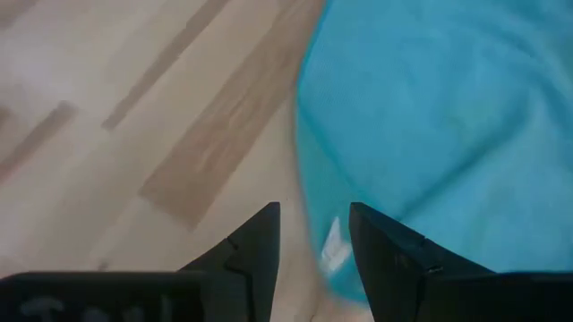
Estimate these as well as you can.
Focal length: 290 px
What's the offset between my fingertips and the sky blue towel at (x=434, y=113), per axis of my own frame, in cm?
Right: 11.1 centimetres, up: 1.0 centimetres and forward: 14.4 centimetres.
